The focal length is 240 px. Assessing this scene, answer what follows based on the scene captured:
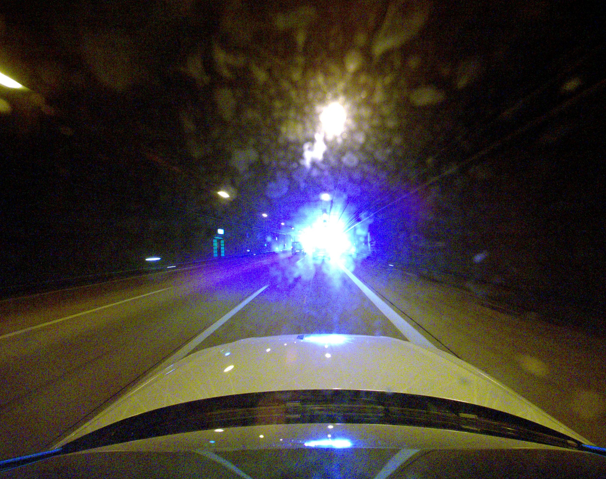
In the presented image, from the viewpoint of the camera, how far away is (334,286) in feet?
28.5

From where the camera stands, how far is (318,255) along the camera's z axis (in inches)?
904

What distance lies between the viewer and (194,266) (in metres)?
18.2

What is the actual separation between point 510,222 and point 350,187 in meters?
10.2

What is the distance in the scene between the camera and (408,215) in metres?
13.9

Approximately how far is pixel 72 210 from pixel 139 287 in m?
5.26

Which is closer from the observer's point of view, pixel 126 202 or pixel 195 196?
pixel 126 202

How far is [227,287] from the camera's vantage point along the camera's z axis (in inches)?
356

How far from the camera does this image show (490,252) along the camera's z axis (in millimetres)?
7221

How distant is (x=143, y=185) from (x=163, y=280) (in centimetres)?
553

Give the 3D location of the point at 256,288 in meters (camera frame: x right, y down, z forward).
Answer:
(-1.62, 1.72, 8.68)

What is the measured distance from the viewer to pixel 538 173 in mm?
5507

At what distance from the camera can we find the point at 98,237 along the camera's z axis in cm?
1239

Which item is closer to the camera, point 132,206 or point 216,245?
point 132,206

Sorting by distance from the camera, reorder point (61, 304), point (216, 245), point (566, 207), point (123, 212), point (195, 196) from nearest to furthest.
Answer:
point (566, 207) → point (61, 304) → point (123, 212) → point (195, 196) → point (216, 245)

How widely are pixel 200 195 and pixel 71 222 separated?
21.6 ft

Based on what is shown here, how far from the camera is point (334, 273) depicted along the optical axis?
40.8ft

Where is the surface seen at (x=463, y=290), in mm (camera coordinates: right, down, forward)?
(4845, 1532, 7053)

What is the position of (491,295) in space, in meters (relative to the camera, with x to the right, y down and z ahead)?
(5.02, 1.48, 6.19)

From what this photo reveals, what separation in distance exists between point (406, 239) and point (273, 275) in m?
8.32

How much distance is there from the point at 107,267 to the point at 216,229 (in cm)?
1318

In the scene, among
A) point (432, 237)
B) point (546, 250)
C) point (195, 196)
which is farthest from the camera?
point (195, 196)

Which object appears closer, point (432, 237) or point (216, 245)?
point (432, 237)
